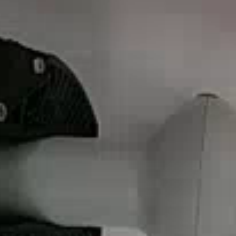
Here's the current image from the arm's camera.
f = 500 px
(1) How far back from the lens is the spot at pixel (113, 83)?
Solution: about 238 mm
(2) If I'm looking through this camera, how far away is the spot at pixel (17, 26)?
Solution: about 225 mm
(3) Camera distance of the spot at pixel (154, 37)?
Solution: about 244 mm
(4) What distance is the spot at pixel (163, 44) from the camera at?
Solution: about 245 mm
